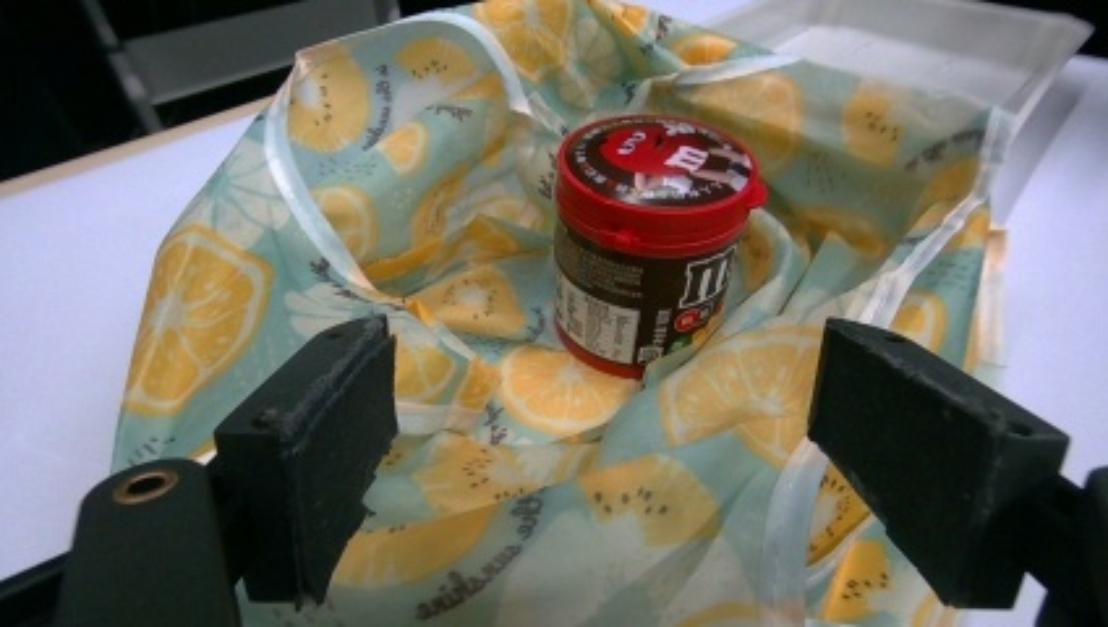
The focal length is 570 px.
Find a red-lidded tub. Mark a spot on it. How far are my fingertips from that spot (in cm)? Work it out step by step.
Where the fingertips would meet: at (602, 351), depth ≈ 11.4 cm
Red-lidded tub: at (659, 189), depth ≈ 16.7 cm
Forward = object depth − fingertip depth = 16.7 − 11.4 = 5.3 cm
Right of the fingertips ≈ 2.2 cm
Down from the fingertips ≈ -4.4 cm
Distance = √(forward² + right² + down²) = √(5.3² + 2.2² + (-4.4)²) = 7.2 cm
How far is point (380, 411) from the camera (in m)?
0.086
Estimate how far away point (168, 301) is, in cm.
13.7
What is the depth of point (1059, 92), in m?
0.413
